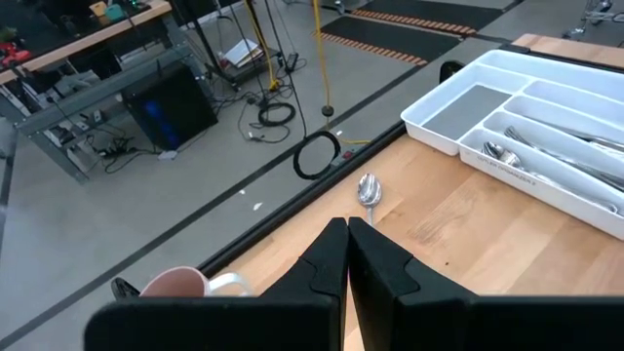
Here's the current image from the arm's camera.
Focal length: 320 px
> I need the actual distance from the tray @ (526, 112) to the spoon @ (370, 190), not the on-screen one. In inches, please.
12.6 in.
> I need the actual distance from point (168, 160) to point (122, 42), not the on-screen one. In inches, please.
35.5 in.
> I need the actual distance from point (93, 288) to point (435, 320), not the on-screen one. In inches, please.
81.6 in.
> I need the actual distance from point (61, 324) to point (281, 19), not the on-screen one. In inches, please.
133.7 in.
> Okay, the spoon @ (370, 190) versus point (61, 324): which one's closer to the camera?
The spoon @ (370, 190).
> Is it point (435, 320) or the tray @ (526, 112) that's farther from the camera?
The tray @ (526, 112).
